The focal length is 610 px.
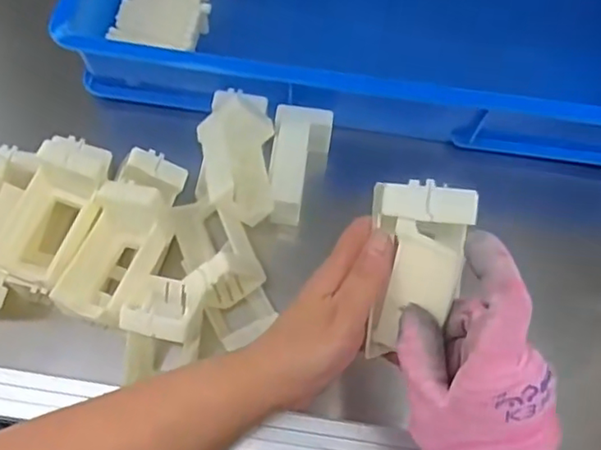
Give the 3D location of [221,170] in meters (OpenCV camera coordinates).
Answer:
(-0.068, -0.047, 0.523)

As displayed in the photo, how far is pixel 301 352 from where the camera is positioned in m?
0.32

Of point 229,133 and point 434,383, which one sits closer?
point 434,383

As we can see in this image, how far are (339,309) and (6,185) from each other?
13.00 inches

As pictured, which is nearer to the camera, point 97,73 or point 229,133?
point 229,133

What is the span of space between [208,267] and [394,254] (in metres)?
0.19

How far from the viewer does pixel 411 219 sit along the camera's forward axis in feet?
1.06

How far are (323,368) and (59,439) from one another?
0.442 feet

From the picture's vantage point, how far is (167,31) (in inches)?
23.87

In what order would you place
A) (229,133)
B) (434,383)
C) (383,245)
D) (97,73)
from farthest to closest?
(97,73) > (229,133) > (383,245) > (434,383)

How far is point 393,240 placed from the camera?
333 mm

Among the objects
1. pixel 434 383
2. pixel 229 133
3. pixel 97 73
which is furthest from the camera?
pixel 97 73

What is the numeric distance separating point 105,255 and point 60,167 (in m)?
0.08

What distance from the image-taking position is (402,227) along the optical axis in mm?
324

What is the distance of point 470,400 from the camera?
27.8cm

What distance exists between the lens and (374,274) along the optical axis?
332 mm

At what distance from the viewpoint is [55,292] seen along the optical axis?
0.45 metres

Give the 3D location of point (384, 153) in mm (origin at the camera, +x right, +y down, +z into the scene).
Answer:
(86, -74, 626)

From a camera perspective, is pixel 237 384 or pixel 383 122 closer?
pixel 237 384

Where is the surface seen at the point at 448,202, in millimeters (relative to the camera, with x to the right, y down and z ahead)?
(78, -12, 320)

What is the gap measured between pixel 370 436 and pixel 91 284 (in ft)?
0.80

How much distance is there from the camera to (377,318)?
35.0 centimetres

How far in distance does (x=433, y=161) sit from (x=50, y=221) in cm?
37.2
